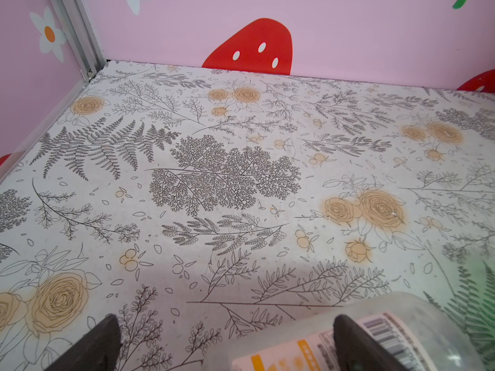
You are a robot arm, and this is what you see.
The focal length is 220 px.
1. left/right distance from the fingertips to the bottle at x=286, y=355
right by 2.7 centimetres
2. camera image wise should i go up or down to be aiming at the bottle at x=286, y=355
down
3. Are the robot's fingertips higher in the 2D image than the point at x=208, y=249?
no
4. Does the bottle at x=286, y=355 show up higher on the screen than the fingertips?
no
